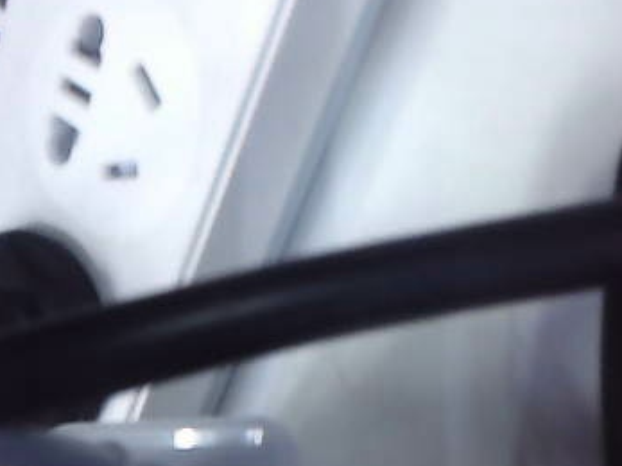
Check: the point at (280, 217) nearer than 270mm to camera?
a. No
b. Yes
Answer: b
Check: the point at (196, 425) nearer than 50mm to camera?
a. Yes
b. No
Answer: b
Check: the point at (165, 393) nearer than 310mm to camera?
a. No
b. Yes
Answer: b
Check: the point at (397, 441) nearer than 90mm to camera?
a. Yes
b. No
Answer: b
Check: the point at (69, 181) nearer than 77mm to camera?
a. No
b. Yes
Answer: a
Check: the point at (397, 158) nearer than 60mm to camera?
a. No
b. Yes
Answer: a
